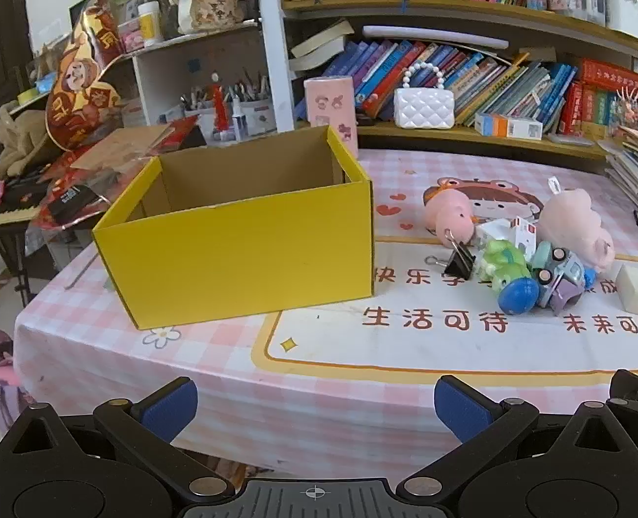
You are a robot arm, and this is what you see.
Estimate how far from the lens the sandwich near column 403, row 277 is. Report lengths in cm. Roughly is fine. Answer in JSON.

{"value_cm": null}

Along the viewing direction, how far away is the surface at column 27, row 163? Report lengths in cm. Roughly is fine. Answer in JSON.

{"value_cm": 87}

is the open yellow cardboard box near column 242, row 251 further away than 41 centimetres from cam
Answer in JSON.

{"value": false}

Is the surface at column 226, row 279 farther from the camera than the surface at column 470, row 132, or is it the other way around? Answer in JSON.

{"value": "surface at column 470, row 132"}

